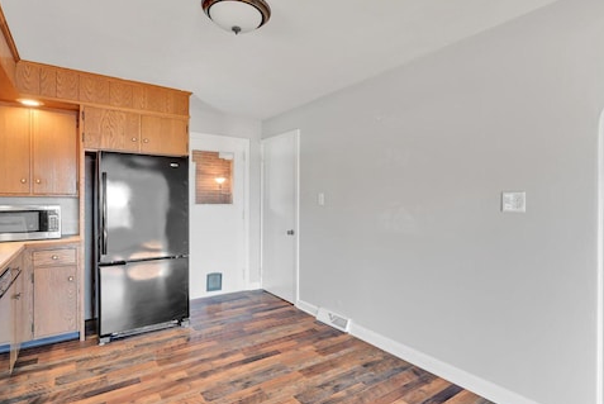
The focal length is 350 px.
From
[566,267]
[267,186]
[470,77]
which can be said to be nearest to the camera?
[566,267]

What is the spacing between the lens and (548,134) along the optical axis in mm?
1983

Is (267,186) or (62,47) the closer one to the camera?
(62,47)

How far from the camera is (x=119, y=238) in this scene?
3287mm

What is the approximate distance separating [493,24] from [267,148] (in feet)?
10.0

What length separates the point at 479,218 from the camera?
231 cm

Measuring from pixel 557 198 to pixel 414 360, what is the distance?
1597 mm

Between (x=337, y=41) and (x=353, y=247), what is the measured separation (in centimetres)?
182

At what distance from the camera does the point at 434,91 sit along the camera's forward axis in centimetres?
260

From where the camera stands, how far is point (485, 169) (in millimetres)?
2292

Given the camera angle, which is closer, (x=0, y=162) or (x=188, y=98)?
(x=0, y=162)

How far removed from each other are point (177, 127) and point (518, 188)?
3.13 metres

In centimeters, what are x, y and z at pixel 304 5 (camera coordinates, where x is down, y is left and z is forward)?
(-116, -2, 209)

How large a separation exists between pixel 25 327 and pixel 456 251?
136 inches

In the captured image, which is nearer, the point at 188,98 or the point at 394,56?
the point at 394,56

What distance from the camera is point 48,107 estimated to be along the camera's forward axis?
3.28m

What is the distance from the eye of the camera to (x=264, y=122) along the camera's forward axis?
191 inches

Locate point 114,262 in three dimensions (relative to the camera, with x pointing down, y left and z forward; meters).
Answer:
(0.56, 1.72, 3.27)

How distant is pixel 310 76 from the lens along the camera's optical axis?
10.5ft

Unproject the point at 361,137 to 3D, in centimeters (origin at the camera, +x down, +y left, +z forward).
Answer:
(-60, -56, 326)

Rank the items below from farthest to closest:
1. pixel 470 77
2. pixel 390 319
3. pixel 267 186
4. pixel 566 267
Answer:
pixel 267 186, pixel 390 319, pixel 470 77, pixel 566 267

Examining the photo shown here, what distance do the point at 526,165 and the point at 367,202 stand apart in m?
1.35

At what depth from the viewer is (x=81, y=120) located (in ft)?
10.7
